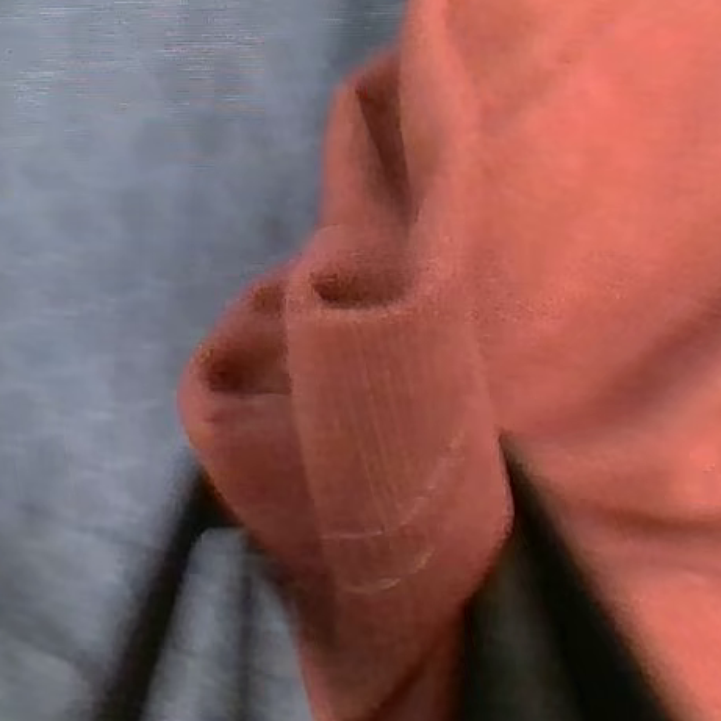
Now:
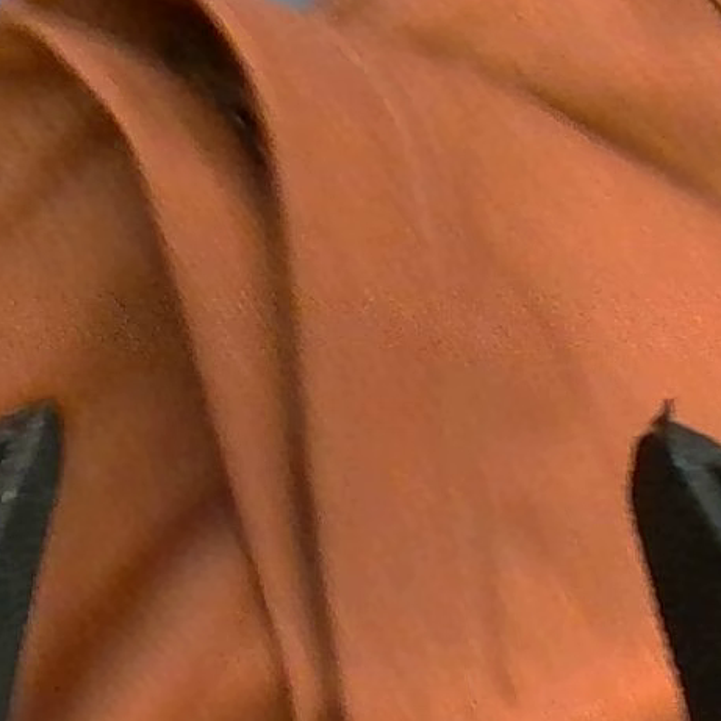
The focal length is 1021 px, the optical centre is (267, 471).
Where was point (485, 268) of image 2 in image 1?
out of view
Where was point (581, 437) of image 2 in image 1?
out of view
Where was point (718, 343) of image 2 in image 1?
out of view
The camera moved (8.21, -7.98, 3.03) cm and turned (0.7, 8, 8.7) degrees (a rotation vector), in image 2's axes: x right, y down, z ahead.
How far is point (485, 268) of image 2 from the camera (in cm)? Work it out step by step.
Match in image 1: out of view, so can't triangulate
Depth by eye ≈ 14.6 cm
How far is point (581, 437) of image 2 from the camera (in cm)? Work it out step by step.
Match in image 1: out of view, so can't triangulate
Depth by eye ≈ 15.0 cm
